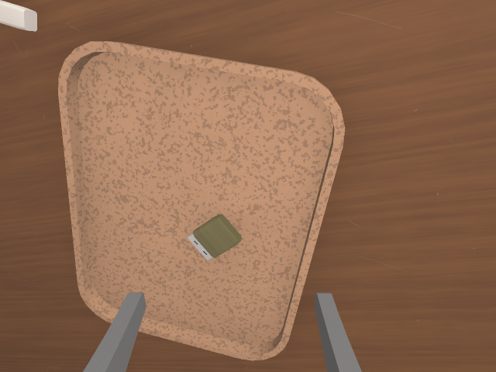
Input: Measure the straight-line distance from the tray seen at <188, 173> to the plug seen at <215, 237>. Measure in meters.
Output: approximately 0.056 m
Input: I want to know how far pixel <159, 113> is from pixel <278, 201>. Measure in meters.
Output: approximately 0.110 m
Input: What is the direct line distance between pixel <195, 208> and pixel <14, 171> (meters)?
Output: approximately 0.170 m
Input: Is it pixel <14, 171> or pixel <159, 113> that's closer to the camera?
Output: pixel <159, 113>
